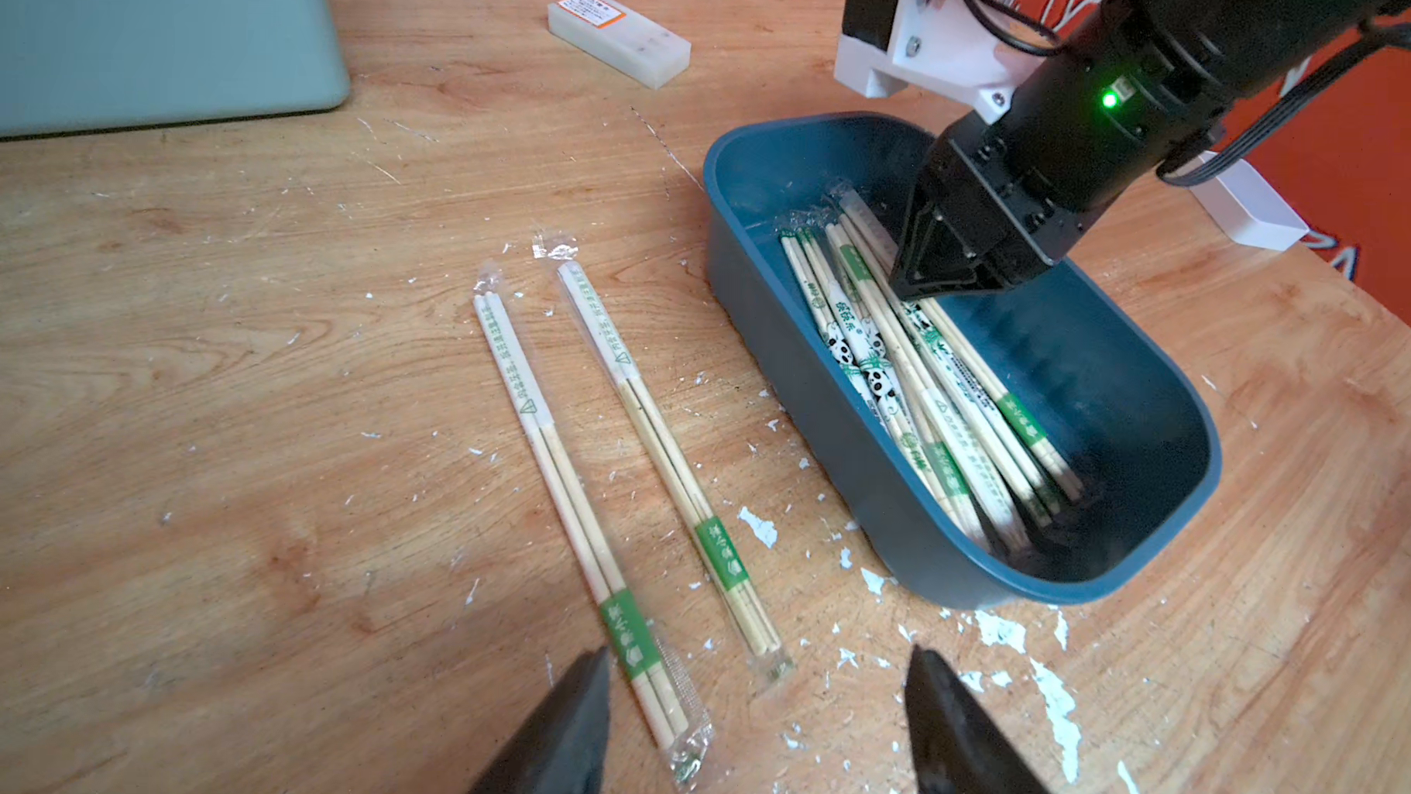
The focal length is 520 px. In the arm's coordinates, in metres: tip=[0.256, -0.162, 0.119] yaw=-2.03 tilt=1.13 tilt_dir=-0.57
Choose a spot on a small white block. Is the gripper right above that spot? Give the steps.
Small white block: at (620, 38)
Where the gripper would land: (683, 732)
Gap right in the image ≈ -0.077 m
Gap up in the image ≈ 0.398 m
Image right, in the arm's axes = (cos(yaw), sin(yaw)) = (cos(-2.03), sin(-2.03)) = (-0.443, -0.896)
Image up, in the arm's axes = (-sin(yaw), cos(yaw)) = (0.896, -0.443)
Move = gap right * image right + gap up * image up = -0.077 * (-0.443, -0.896) + 0.398 * (0.896, -0.443) = (0.391, -0.107) m
Goal = tip + move = (0.256, -0.162) + (0.391, -0.107) = (0.647, -0.269) m
Length of the move = sqrt(0.391^2 + (-0.107)^2) = 0.405 m
Lined up (within 0.02 m)? 0.405 >= 0.02, so no
